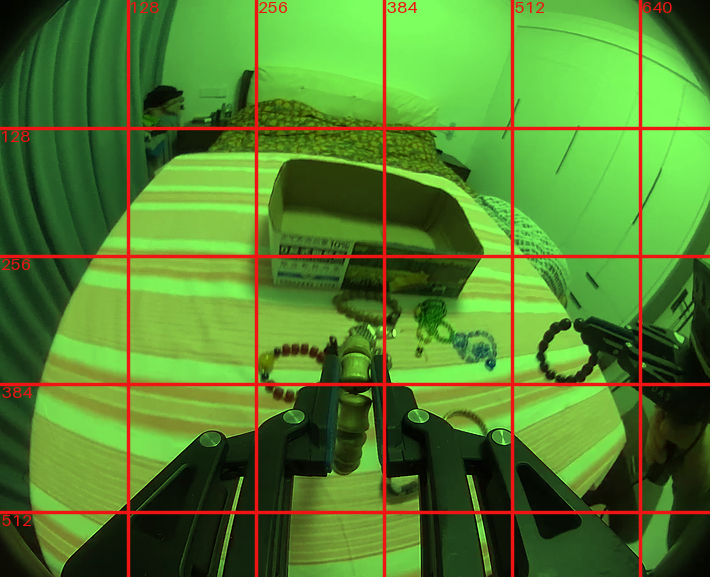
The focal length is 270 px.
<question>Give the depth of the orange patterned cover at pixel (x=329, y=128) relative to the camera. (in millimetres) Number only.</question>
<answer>1804</answer>
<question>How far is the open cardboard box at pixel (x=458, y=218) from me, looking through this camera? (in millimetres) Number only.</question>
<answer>428</answer>
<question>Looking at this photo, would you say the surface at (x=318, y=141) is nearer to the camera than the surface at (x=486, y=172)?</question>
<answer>yes</answer>
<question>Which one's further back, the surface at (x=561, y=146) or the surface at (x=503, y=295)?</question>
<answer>surface at (x=561, y=146)</answer>
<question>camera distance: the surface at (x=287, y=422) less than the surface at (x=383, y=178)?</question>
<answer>yes</answer>
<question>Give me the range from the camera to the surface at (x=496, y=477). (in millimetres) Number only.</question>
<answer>48</answer>
